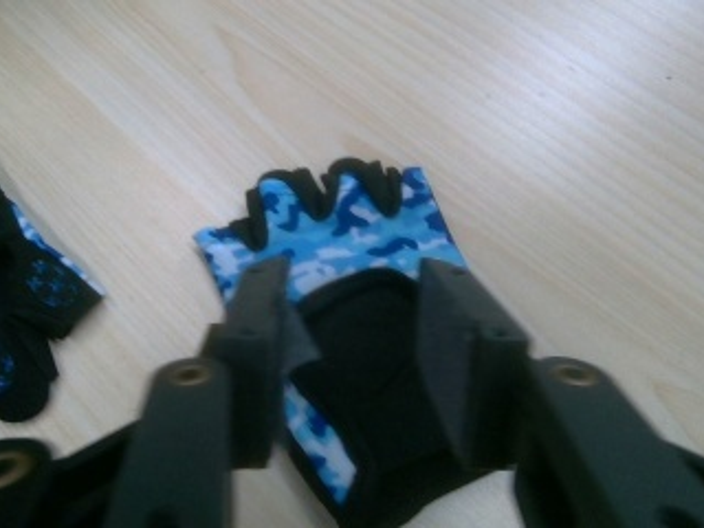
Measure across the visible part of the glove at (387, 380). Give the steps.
Physical size ≈ 11.8 cm
Edge pixels: (295, 171), (438, 496)
Apparent size = √((438 - 295)² + (496 - 171)²) = 355 px
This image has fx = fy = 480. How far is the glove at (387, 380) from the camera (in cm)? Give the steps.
Depth = focal length × physical size / apparent size = 480 × 11.8 / 355 = 16.0 cm
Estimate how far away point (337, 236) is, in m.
0.170
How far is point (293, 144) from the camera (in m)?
0.201
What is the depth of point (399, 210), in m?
0.175
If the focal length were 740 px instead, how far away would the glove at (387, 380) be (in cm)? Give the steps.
Depth = focal length × physical size / apparent size = 740 × 11.8 / 355 = 24.6 cm
